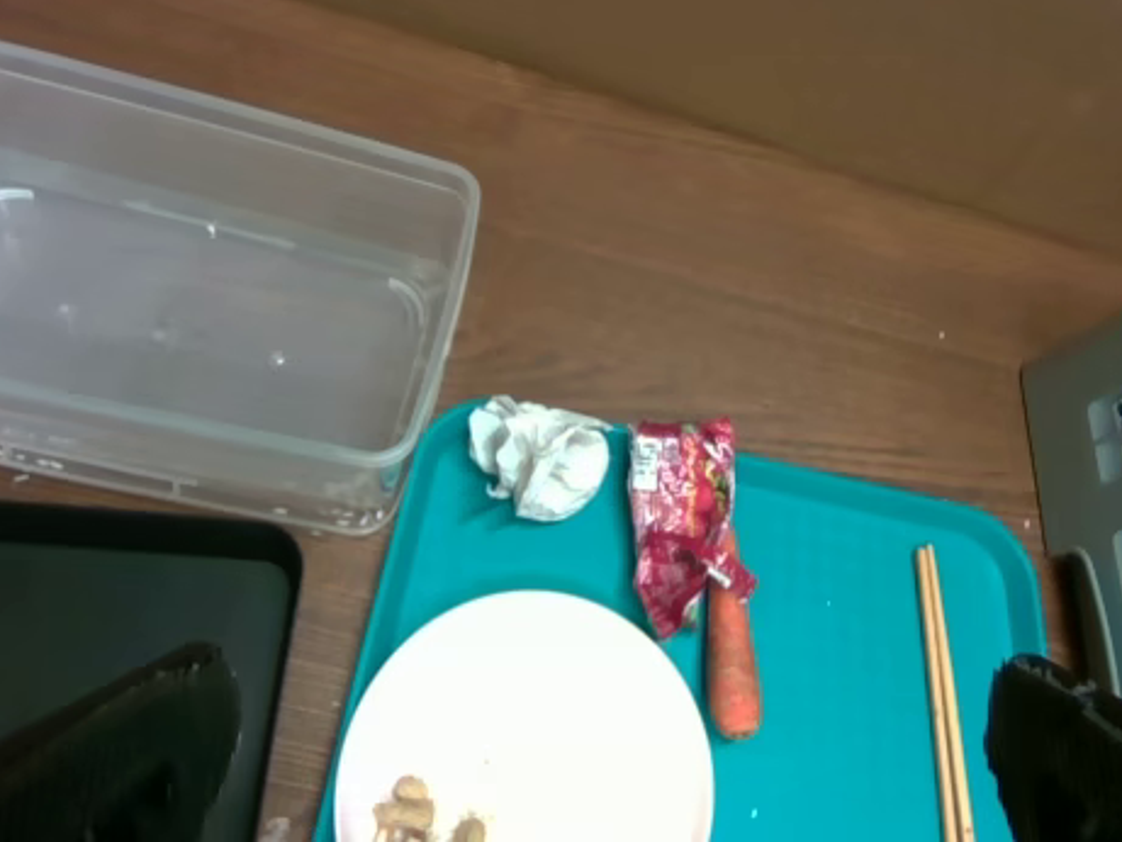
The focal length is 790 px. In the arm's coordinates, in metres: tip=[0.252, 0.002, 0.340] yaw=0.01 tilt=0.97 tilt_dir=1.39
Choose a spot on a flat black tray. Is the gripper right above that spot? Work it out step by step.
Flat black tray: at (57, 636)
Going straight down, the gripper lands at: (423, 786)
Gap right in the image: about -0.182 m
Gap up in the image: about 0.062 m
Image right, in the arm's axes = (cos(yaw), sin(yaw)) = (cos(0.01), sin(0.01)) = (1.000, 0.010)
Image up, in the arm's axes = (-sin(yaw), cos(yaw)) = (-0.010, 1.000)
Move = gap right * image right + gap up * image up = -0.182 * (1.000, 0.010) + 0.062 * (-0.010, 1.000) = (-0.183, 0.060) m
New position = tip + move = (0.252, 0.002) + (-0.183, 0.060) = (0.069, 0.062) m
Length of the move = sqrt((-0.183)^2 + 0.060^2) = 0.193 m
Lined up (within 0.02 m)? 0.193 >= 0.02, so no
